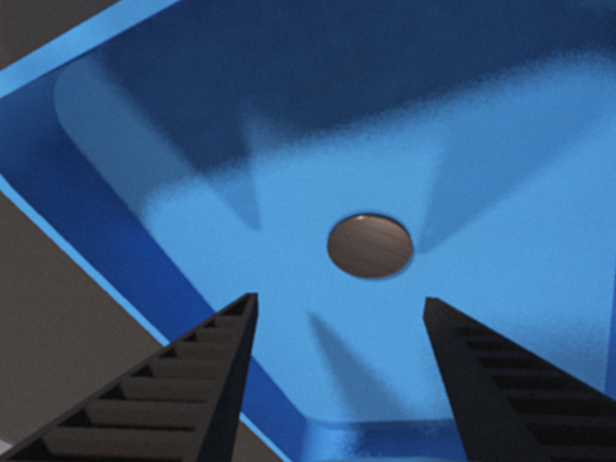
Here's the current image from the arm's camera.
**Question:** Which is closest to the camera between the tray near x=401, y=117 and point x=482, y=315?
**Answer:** tray near x=401, y=117

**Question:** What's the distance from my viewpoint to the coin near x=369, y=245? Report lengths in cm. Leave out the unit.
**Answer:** 10.3

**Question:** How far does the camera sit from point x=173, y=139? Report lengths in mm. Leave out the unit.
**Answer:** 92

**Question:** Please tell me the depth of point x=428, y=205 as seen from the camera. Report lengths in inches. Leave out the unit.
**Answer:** 3.7

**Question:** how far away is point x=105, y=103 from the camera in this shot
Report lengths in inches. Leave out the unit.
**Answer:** 3.5

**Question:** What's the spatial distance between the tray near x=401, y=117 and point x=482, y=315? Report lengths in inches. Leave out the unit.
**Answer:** 2.9

